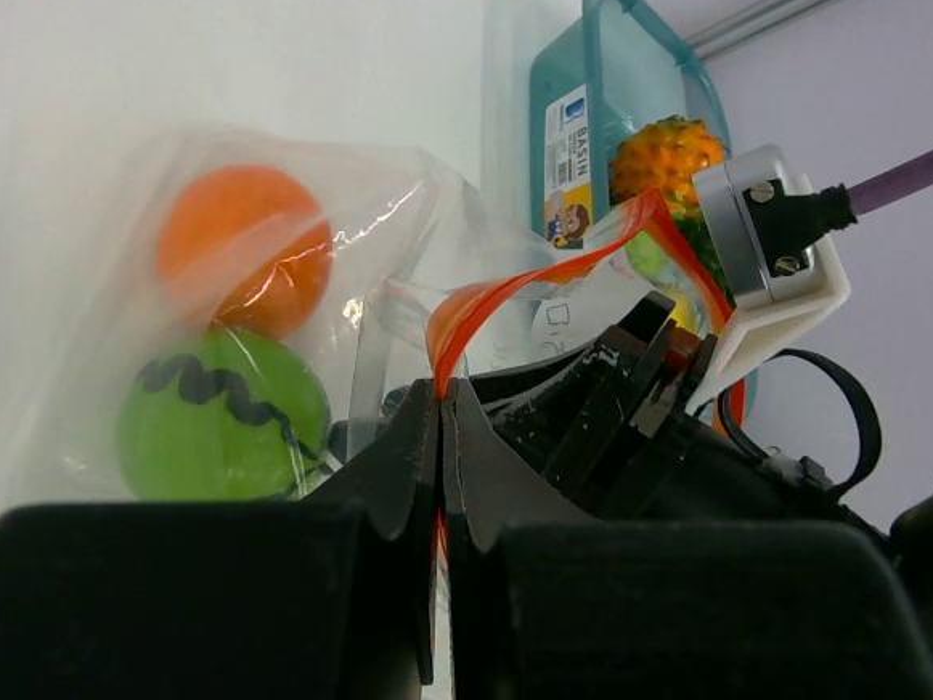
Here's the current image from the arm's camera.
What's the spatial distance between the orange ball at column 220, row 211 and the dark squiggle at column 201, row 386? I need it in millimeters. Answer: 92 mm.
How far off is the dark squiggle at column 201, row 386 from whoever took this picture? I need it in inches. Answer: 10.7 in.
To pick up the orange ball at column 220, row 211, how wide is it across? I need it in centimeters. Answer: 9.3 cm.
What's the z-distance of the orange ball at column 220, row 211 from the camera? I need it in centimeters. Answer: 31.1 cm.
